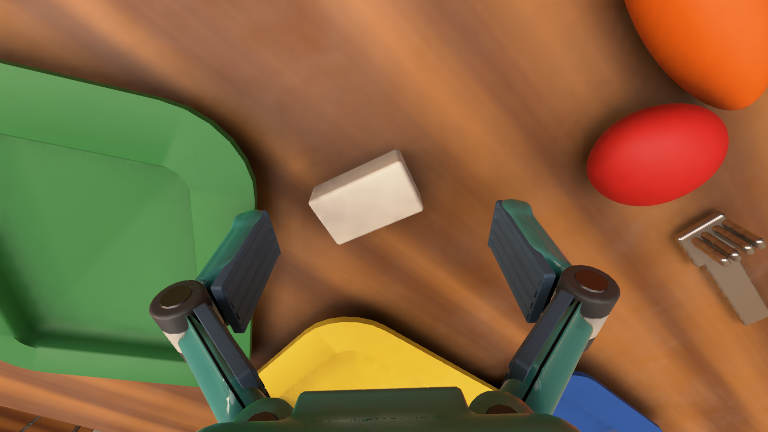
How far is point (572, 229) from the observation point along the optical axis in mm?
183

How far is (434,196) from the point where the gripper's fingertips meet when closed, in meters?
0.045

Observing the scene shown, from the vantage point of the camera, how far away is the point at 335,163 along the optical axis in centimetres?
15.5

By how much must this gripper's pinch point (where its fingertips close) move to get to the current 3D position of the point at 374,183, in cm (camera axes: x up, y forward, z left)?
(2.0, 0.6, 0.4)

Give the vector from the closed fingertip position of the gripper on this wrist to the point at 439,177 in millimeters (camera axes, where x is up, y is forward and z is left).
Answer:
(25, 25, -30)

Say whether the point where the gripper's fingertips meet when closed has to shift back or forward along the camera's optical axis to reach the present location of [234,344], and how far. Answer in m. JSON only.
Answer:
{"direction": "back", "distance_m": 0.058}

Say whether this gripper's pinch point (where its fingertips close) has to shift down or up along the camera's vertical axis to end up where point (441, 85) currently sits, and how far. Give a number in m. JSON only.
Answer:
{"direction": "up", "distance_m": 0.063}

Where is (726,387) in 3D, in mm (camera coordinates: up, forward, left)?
(-165, 293, -330)

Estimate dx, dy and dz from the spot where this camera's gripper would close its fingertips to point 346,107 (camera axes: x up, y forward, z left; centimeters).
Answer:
(5.5, 0.4, 1.7)

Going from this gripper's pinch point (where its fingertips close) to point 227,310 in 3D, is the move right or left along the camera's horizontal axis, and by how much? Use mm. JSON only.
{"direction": "left", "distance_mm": 51}

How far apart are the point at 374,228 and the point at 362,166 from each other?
0.105 feet

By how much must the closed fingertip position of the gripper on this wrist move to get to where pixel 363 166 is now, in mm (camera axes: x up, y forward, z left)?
(29, 15, 10)

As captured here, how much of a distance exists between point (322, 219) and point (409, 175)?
0.048 meters

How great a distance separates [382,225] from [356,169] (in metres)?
0.031

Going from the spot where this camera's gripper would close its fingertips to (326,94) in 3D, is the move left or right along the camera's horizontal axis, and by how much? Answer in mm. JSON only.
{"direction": "left", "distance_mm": 25}

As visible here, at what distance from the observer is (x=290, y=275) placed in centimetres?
19.6

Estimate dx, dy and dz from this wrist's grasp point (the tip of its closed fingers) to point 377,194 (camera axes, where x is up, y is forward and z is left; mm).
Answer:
(15, 9, 2)

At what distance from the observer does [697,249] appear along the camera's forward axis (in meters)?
0.186

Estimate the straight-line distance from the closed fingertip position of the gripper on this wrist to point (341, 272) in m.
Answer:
0.073

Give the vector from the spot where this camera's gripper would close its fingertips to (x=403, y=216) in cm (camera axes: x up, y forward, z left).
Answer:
(0.4, 1.6, -1.0)
